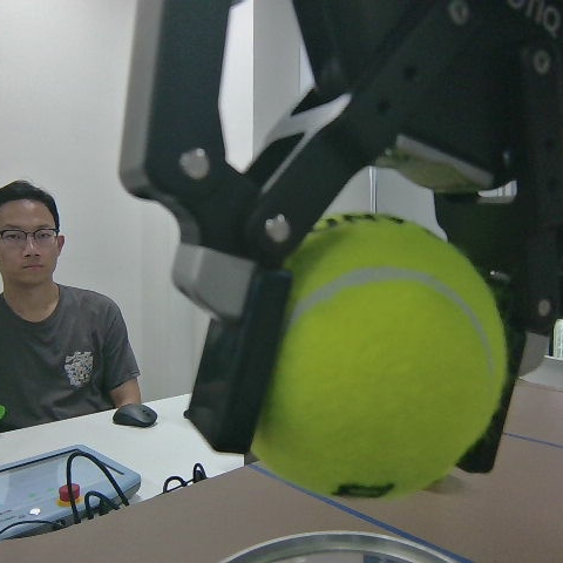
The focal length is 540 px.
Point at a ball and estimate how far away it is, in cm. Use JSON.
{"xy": [391, 352], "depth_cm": 10.6}
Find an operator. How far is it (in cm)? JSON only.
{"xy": [32, 340], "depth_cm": 139.3}
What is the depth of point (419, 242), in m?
0.117
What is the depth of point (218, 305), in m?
0.105
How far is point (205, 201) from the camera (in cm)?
9.8
